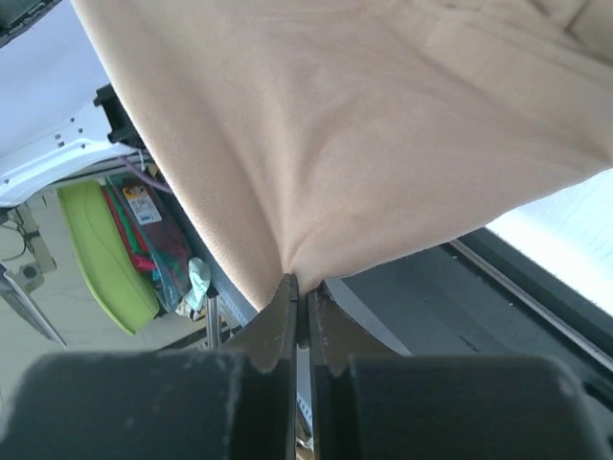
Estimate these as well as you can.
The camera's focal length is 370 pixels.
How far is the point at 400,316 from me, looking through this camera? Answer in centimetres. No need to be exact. 37 centimetres
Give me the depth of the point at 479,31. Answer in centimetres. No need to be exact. 22 centimetres
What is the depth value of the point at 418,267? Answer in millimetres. 332 millimetres
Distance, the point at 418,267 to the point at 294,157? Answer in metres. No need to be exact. 0.20 metres
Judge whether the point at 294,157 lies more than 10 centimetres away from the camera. Yes
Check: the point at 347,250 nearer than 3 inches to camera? No
